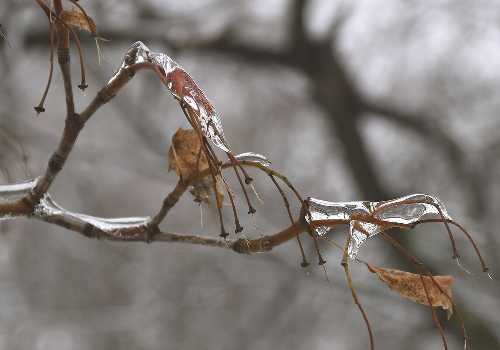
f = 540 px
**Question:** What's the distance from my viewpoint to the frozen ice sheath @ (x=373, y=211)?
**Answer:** 19.1 centimeters.

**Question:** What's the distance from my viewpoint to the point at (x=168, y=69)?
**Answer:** 18.2 centimeters.

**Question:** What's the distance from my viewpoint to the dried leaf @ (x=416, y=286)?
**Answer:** 19.9 centimeters.

